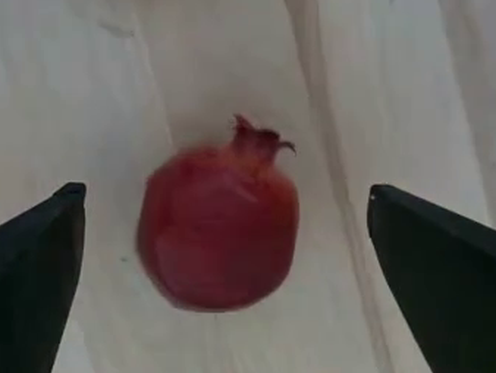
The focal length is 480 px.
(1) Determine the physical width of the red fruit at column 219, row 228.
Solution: ~4 cm
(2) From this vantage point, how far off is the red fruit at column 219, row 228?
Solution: ~12 cm
